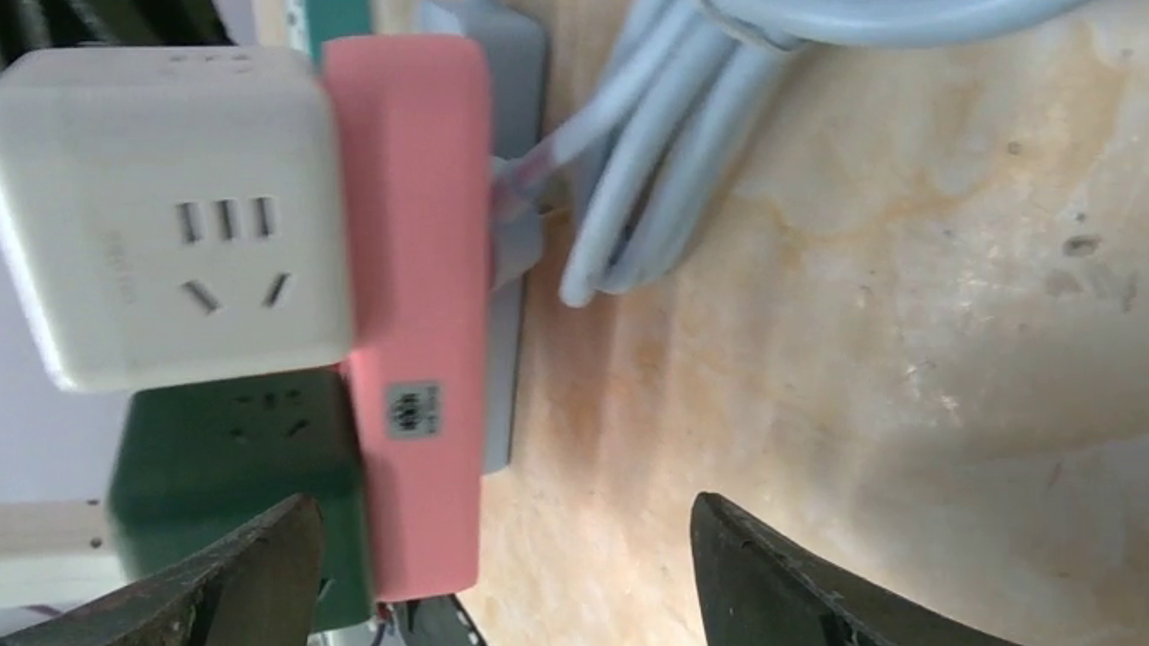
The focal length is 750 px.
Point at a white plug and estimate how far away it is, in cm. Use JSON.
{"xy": [155, 155], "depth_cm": 12.0}
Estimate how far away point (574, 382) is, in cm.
24.4
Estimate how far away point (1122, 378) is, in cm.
10.0
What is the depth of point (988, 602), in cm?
12.5
